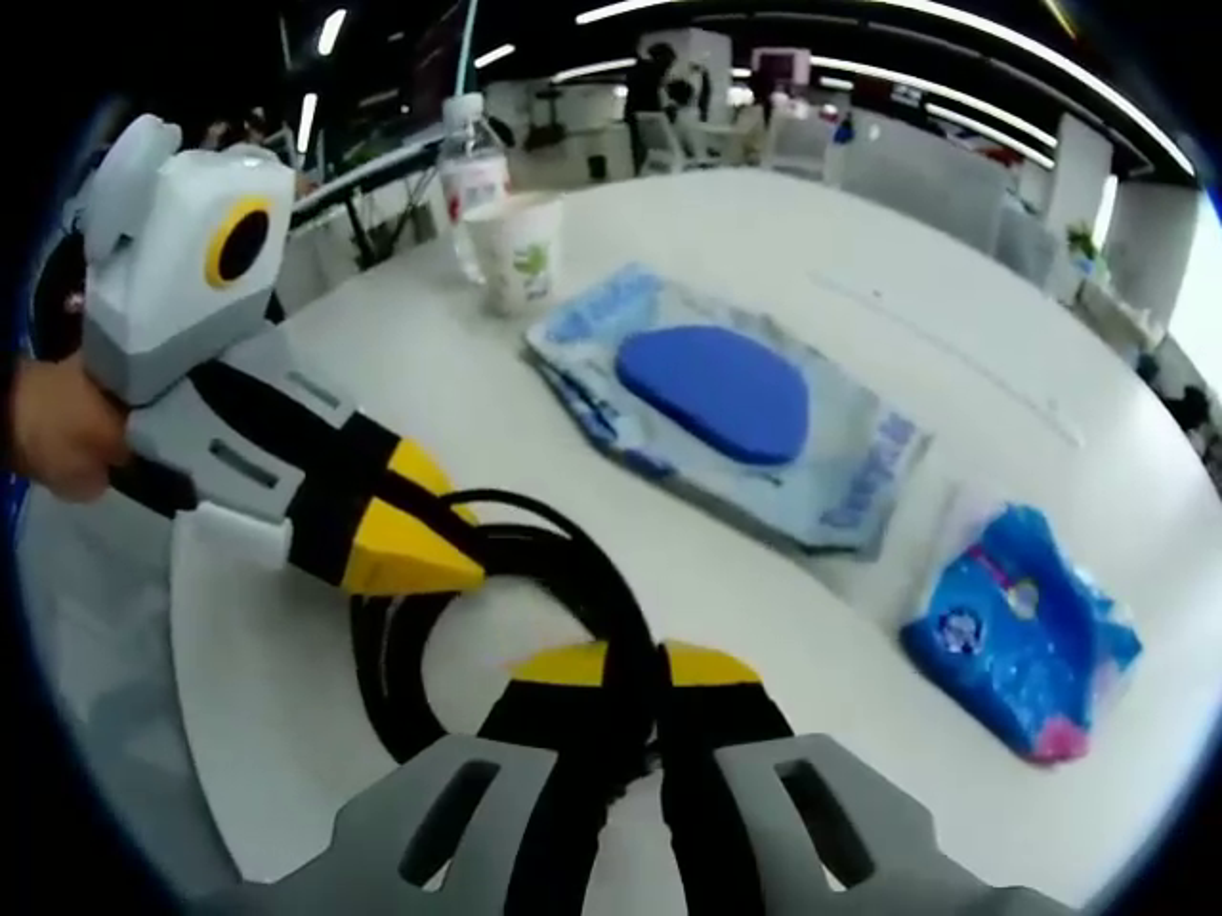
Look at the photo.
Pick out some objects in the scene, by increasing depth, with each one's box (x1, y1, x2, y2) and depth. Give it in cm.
1. blue wet wipes package: [527, 265, 928, 557]; 18.6 cm
2. paper cup: [464, 193, 563, 315]; 21.8 cm
3. clear plastic bottle: [439, 94, 510, 282]; 23.8 cm

